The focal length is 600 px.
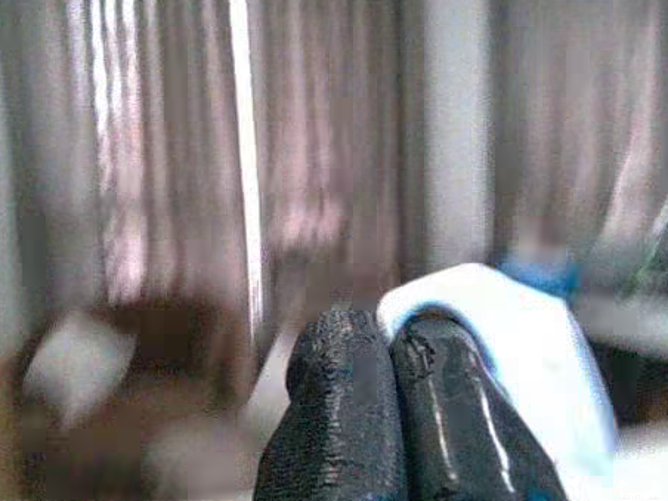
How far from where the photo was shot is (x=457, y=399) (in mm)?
67

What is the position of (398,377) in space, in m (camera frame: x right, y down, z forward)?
(0.008, 0.016, 0.077)

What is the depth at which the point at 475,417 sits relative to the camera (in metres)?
0.064

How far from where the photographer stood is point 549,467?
0.062m

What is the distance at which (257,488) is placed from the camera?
0.207ft

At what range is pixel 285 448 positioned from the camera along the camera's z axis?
0.207 ft

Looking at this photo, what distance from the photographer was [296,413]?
0.221 ft

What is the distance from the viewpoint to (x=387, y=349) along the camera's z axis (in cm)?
8.2

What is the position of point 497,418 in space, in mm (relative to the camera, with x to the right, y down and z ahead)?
(18, 18, 64)

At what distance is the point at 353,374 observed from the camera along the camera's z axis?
2.81 inches

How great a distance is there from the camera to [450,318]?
0.086m

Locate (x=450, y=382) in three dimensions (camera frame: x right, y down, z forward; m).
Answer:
(0.014, 0.016, 0.070)
